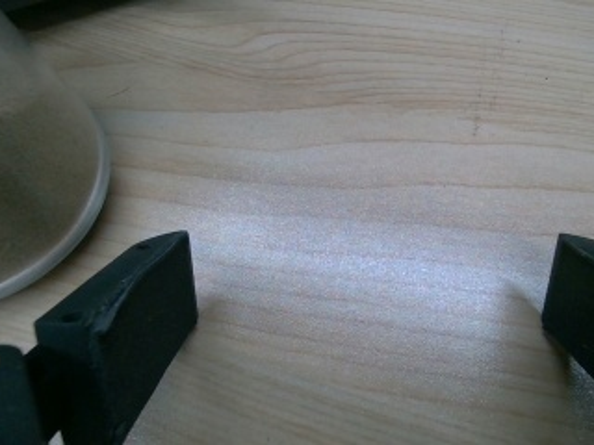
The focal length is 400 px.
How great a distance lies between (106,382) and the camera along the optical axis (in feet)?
0.223

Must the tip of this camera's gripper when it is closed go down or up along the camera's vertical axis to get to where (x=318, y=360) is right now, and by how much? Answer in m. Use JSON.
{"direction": "down", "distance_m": 0.038}

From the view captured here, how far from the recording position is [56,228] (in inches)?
5.83

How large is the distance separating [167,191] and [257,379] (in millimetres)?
82

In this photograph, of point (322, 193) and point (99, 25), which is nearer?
point (322, 193)

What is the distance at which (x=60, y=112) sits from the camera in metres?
0.147

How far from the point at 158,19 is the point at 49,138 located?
10.6cm

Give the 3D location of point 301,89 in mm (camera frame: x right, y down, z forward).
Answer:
(3, -59, 180)

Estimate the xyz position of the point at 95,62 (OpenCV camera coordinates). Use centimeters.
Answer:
(-9.8, -7.9, 20.6)

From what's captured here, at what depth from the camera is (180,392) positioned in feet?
0.435

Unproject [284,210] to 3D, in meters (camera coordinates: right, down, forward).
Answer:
(-0.004, -0.005, 0.156)

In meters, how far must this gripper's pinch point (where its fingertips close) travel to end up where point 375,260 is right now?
0.032

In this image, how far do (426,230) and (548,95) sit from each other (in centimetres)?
8.4

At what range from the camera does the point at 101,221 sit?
166 millimetres

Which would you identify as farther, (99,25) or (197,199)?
(99,25)

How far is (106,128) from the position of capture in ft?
0.611

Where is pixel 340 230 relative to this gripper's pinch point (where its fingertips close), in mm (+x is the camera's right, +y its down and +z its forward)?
(-3, -3, 37)

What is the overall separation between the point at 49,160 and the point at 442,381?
0.146 meters

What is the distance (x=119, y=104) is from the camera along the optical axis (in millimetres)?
192

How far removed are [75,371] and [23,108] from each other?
101 mm

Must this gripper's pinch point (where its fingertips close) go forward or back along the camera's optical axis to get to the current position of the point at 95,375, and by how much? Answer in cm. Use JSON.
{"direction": "back", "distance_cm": 4.5}

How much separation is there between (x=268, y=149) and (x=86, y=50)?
11.6 centimetres

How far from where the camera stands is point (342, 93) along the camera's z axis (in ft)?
0.578

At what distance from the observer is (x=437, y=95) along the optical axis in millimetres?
168
